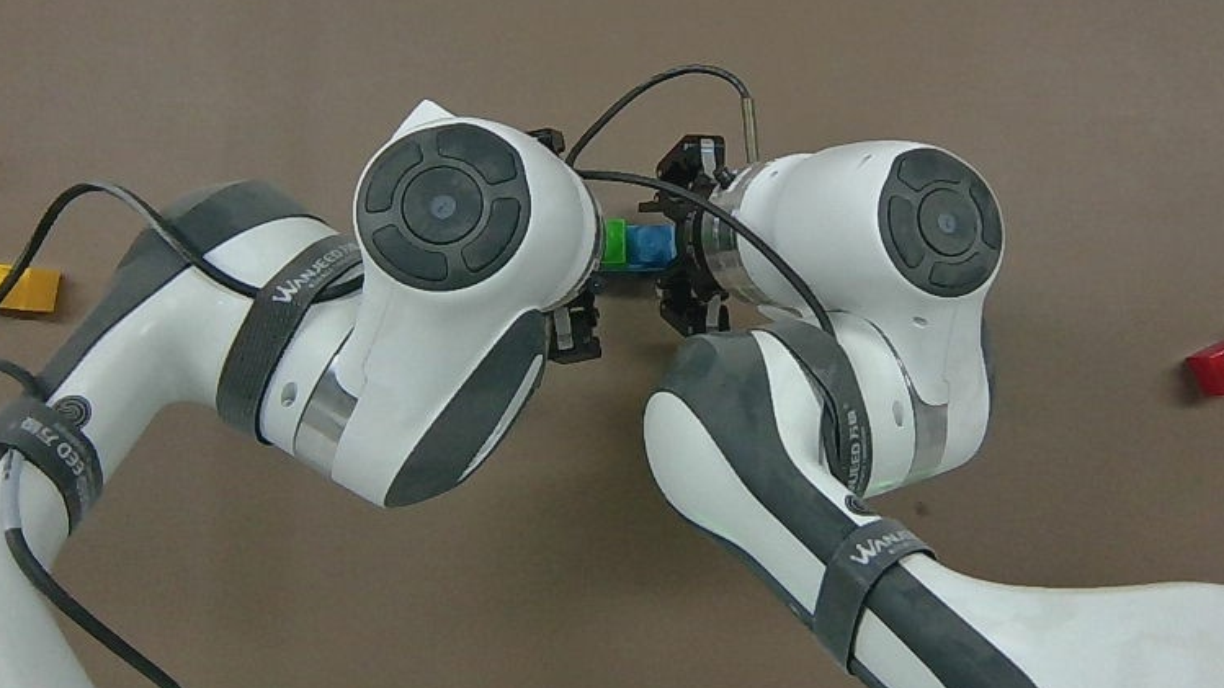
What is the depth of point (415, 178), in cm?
44.6
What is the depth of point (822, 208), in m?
0.54
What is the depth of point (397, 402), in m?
0.47
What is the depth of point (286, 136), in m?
0.87
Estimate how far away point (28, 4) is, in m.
0.88
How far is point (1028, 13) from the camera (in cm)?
87.9
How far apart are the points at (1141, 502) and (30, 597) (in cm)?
71.8
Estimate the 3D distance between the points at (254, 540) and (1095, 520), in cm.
62.7
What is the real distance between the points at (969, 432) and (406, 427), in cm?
27.1
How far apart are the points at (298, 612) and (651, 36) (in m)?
0.51
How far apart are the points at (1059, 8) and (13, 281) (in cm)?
80.6
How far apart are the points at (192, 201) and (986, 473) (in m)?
0.59
